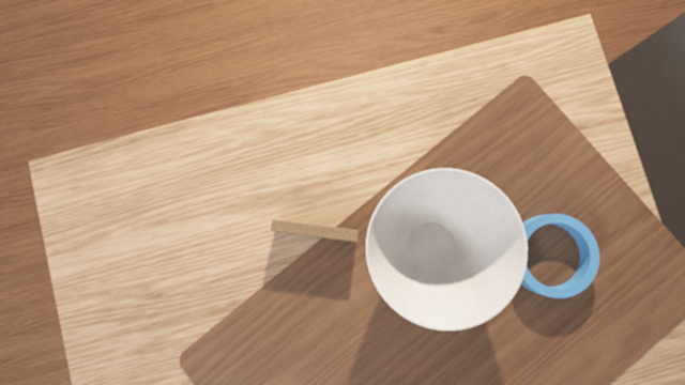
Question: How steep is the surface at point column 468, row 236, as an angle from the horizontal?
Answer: about 56 deg

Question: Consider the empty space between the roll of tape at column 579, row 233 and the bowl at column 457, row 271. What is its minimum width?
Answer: about 3.9cm

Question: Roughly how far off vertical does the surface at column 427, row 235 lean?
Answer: about 90 deg

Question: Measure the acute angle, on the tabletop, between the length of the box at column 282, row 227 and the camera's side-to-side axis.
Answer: about 7 deg

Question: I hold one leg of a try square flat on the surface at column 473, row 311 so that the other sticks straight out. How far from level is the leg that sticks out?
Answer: about 29 deg

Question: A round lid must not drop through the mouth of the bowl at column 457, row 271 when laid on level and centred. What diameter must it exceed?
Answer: about 16.2cm

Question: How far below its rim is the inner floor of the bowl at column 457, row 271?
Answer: about 8.4cm

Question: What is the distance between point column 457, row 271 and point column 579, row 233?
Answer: about 14.9cm

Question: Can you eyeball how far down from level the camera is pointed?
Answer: about 84 deg

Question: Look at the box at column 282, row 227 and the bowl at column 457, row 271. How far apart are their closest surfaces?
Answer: about 3.1cm

